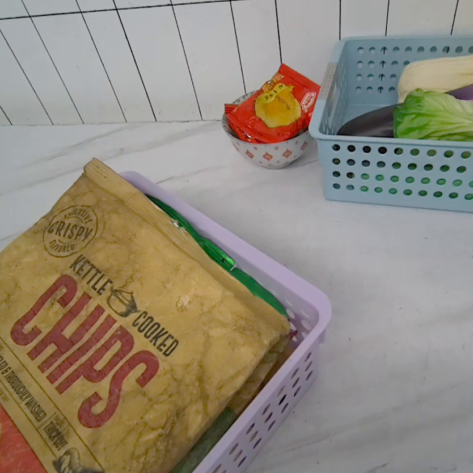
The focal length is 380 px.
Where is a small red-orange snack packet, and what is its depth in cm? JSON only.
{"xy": [271, 116], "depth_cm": 44.7}
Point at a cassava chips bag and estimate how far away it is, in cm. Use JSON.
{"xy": [93, 348], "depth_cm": 25.7}
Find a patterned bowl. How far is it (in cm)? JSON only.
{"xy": [271, 156], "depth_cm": 43.2}
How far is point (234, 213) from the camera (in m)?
0.440
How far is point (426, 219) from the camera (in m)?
0.403
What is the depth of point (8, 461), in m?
0.219
